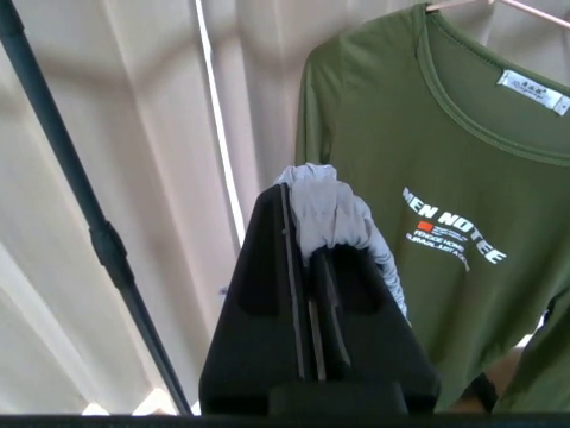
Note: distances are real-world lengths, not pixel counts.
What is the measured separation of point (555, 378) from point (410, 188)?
0.279 meters

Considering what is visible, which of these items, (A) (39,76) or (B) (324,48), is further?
(B) (324,48)

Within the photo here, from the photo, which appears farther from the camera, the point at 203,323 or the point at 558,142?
the point at 203,323

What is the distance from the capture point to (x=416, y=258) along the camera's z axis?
1.796ft

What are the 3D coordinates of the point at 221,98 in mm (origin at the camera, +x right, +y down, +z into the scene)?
(-86, -153, 513)

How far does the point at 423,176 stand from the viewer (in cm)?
47.7

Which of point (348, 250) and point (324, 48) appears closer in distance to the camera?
point (348, 250)

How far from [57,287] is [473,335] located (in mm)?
689

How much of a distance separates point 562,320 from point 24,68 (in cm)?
58.6

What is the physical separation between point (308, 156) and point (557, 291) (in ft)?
1.141

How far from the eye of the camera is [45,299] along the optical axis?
68.5cm

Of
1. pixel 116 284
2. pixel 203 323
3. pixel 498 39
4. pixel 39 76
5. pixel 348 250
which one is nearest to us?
pixel 348 250

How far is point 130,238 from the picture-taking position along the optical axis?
26.25 inches

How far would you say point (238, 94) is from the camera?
0.505 meters

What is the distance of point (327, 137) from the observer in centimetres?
56.0

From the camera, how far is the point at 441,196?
1.566 ft

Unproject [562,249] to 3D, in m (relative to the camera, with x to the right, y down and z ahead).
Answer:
(0.277, 0.035, 0.404)

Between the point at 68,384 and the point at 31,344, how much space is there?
202 mm

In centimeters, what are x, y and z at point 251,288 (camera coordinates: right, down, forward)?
(-0.8, 1.7, 8.7)

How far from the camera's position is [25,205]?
58.3cm

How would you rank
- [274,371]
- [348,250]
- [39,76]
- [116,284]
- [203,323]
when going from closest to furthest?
[274,371] < [348,250] < [39,76] < [116,284] < [203,323]

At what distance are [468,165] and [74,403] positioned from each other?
1134 mm

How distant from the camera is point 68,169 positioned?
361 millimetres
